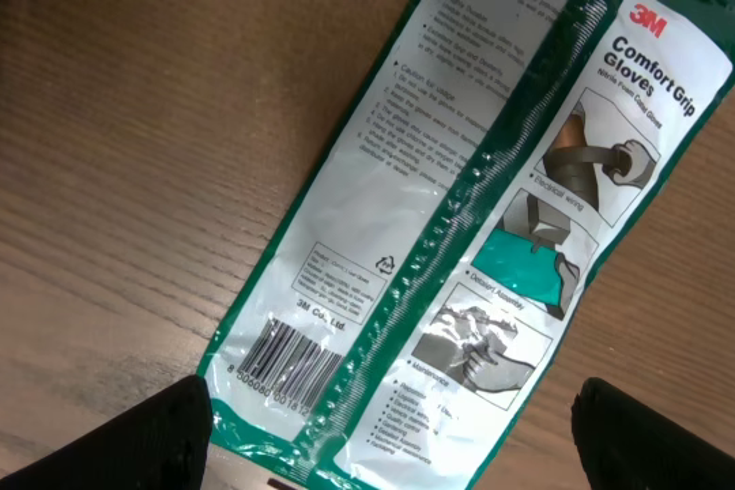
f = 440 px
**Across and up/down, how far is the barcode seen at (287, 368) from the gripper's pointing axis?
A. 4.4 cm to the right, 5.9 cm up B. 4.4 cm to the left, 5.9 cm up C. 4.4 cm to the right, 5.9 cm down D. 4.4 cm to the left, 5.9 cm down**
D. 4.4 cm to the left, 5.9 cm down

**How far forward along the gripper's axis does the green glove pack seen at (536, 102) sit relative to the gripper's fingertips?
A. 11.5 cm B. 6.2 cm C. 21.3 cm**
A. 11.5 cm

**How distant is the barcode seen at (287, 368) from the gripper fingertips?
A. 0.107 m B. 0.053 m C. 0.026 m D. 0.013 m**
A. 0.107 m

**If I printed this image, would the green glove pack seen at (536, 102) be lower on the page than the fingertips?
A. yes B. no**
B. no

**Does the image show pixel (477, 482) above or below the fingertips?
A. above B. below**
B. below

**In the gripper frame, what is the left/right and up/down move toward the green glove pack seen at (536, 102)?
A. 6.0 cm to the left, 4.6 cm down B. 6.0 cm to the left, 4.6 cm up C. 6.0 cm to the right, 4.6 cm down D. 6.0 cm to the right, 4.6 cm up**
D. 6.0 cm to the right, 4.6 cm up

